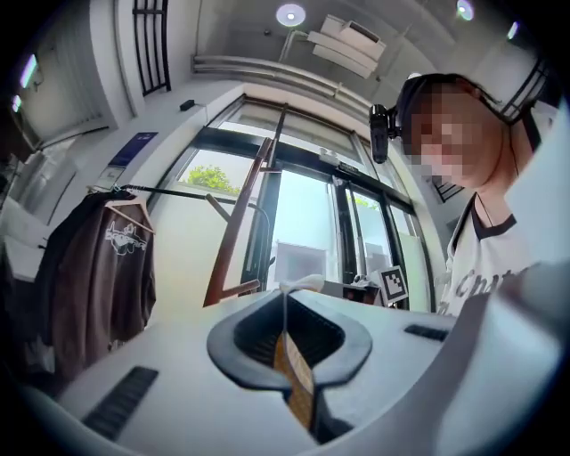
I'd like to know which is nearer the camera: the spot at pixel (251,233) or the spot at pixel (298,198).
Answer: The spot at pixel (251,233).
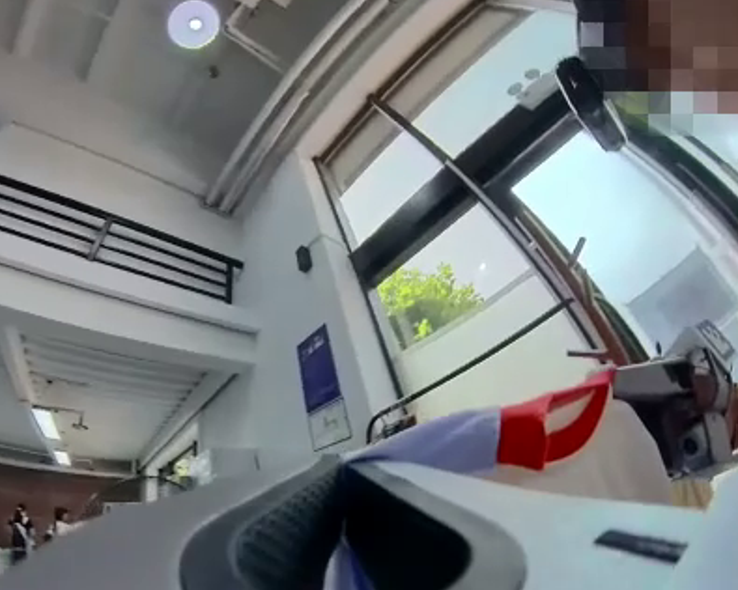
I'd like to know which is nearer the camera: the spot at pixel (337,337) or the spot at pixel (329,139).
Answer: The spot at pixel (337,337).
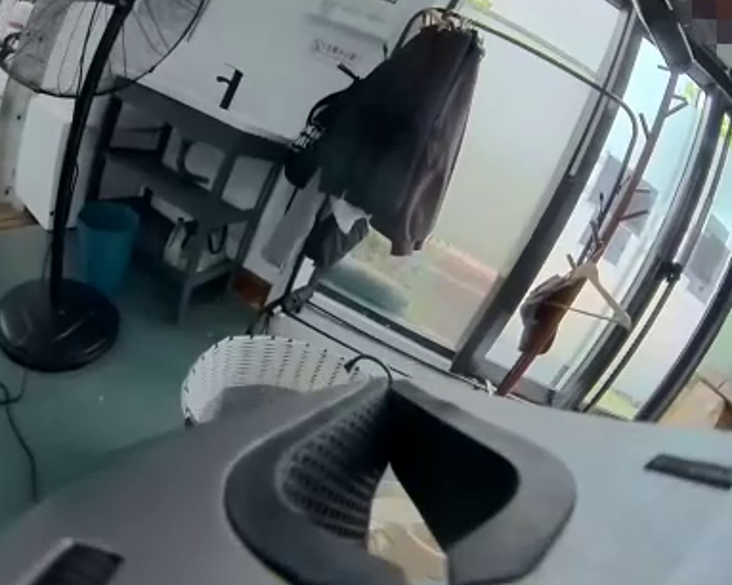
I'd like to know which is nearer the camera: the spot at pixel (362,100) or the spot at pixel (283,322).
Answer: The spot at pixel (362,100).
